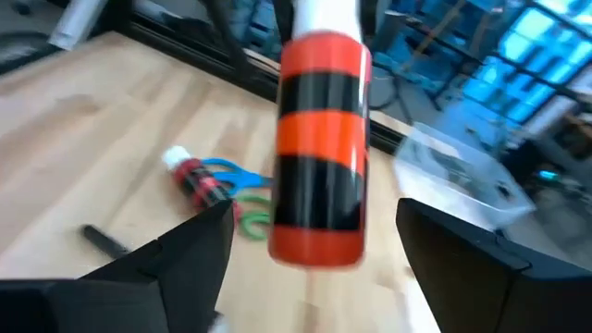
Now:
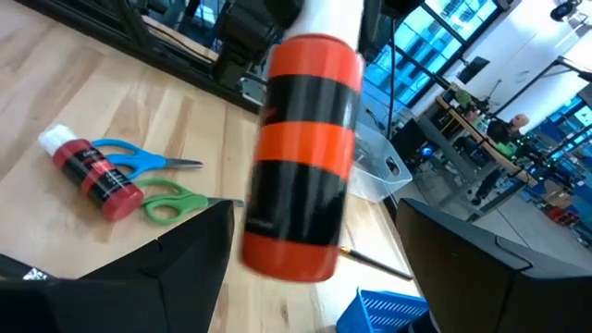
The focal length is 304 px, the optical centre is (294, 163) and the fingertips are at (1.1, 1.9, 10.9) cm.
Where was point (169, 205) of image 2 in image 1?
[264, 222]
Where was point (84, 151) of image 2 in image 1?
[195, 168]
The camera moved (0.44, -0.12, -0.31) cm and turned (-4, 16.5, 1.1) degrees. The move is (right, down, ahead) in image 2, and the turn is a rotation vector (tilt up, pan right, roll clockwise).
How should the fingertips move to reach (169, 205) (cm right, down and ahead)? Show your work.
Match in image 1: (264, 222)
Lens distortion: small
With the camera's turn undone = (264, 222) rotated by (4, -16.5, -1.1) degrees = (172, 205)
Disparity in x = 172 - 169 = 3 px, too small to triangulate
Depth by eye ~ 30.7 cm
Right of the camera = (x - centre x) * depth / focal length = (169 - 294) * 30.7 / 304 = -12.6 cm
Down from the camera = (y - centre y) * depth / focal length = (205 - 163) * 30.7 / 304 = 4.2 cm
Offset = (right, down, depth) - fingertips = (-12.6, 4.2, 30.7) - (1.1, 1.9, 10.9) = (-13.7, 2.3, 19.8) cm
Between the fingers? no
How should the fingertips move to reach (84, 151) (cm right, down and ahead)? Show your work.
Match in image 1: (195, 168)
Lens distortion: small
With the camera's turn undone = (195, 168) rotated by (4, -16.5, -1.1) degrees = (84, 149)
Disparity in y = 149 - 151 = -2 px, too small to triangulate
Depth by eye ~ 26.0 cm
Right of the camera ~ -18.2 cm
Down from the camera ~ -1.1 cm
Offset = (right, down, depth) - fingertips = (-18.2, -1.1, 26.0) - (1.1, 1.9, 10.9) = (-19.3, -3.0, 15.1) cm
Between the fingers? no
